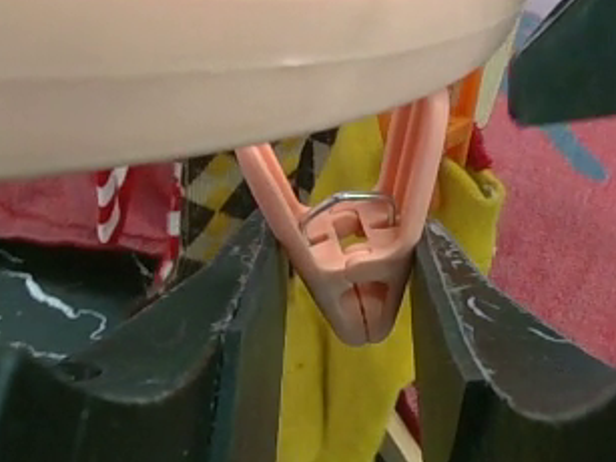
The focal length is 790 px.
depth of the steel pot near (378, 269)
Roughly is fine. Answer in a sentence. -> I don't see the steel pot anywhere in the frame.
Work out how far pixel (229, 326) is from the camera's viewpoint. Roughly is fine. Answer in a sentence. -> That's 4 inches.
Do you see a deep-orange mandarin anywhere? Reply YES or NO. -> NO
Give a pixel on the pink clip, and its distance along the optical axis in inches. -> (360, 244), 5 inches
